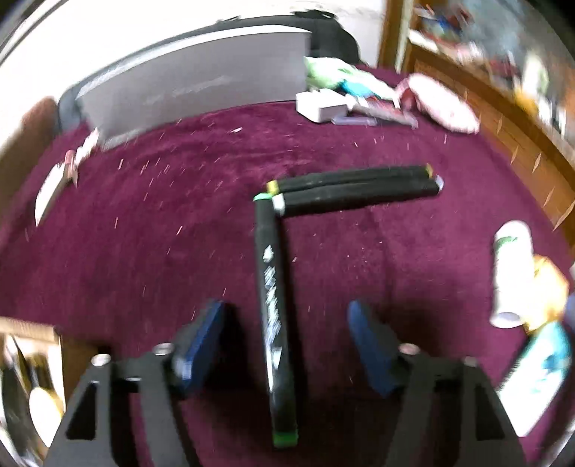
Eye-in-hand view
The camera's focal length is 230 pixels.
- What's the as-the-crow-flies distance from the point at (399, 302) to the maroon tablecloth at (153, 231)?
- ~16.8 centimetres.
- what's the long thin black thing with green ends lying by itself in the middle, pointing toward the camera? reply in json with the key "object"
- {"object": "marker or pen"}
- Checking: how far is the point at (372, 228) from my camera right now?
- ~14.4 centimetres.
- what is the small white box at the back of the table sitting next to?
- the small white box is next to a pile of colorful odds and ends, to the right of the big grey box.
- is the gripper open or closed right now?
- it's open
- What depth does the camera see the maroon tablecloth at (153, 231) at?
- ~14.4 centimetres.
